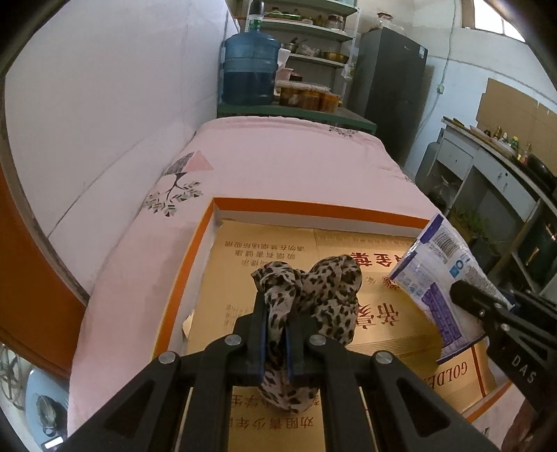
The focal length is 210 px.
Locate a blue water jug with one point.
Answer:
(249, 70)

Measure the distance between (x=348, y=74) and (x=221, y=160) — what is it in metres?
1.982

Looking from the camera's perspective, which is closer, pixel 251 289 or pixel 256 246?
pixel 251 289

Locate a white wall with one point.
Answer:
[104, 104]

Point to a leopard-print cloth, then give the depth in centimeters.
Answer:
[313, 296], 11.1 centimeters

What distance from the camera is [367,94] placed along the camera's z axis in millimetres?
1504

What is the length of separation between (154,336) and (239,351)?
0.104 meters

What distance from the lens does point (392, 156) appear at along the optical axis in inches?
77.24

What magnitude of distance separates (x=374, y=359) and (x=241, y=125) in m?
0.578

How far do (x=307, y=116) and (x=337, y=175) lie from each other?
0.720m

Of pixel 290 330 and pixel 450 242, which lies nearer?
pixel 290 330

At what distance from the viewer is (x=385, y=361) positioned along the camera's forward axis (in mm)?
59

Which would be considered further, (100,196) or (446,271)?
(100,196)

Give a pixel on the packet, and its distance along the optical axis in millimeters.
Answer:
(439,278), 137 millimeters

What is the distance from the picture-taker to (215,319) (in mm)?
145

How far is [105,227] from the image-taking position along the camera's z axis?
186mm

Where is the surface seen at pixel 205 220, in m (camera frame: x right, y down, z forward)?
(-0.065, -0.021, 0.190)

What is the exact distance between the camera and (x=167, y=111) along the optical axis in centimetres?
32.0

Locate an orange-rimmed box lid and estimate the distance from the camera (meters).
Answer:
(188,264), 0.149 meters

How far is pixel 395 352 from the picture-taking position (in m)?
0.128

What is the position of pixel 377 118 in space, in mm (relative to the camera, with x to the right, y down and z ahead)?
(980, -1208, 1653)

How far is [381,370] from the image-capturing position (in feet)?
0.181

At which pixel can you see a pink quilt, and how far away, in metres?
(279, 163), 0.354 metres
